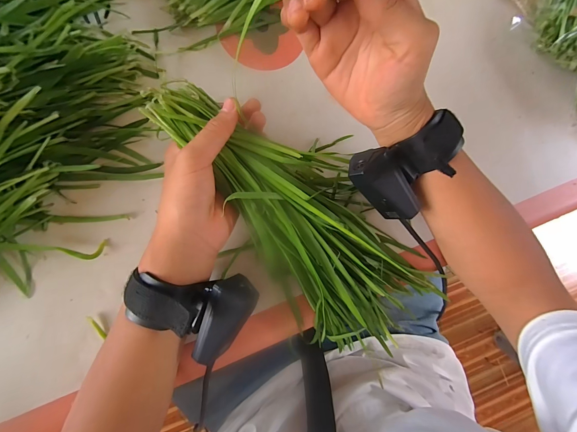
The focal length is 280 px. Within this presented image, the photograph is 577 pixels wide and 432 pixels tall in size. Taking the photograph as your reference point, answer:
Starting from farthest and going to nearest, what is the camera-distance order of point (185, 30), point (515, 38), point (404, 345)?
point (404, 345)
point (515, 38)
point (185, 30)

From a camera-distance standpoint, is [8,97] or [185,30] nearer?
[8,97]

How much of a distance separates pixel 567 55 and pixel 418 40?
280 millimetres

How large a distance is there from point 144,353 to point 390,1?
27.3 cm

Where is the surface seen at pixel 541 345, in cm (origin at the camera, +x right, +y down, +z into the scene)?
(18.1, 9.2, 19.9)

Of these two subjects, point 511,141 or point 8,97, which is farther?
point 511,141

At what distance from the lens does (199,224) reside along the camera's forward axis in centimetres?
20.7

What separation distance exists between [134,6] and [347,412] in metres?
0.48

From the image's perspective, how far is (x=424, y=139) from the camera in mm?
212

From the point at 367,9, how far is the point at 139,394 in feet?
0.95

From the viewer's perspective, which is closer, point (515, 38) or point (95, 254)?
point (95, 254)

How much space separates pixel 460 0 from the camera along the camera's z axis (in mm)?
314

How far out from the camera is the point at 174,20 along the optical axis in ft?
0.91

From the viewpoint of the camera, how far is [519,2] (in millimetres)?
313

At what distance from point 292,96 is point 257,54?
2.33 inches

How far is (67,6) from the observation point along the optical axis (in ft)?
0.82

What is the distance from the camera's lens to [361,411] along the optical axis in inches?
12.00

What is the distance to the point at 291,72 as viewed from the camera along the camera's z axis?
0.931ft

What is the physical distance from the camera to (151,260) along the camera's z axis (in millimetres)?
201

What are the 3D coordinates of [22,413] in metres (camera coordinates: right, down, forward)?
(-0.220, 0.163, 0.234)

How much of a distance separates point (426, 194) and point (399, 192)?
0.109 feet

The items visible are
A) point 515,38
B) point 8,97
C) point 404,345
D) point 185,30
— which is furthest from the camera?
point 404,345

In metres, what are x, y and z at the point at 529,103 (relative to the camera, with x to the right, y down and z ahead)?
(0.276, -0.129, 0.312)
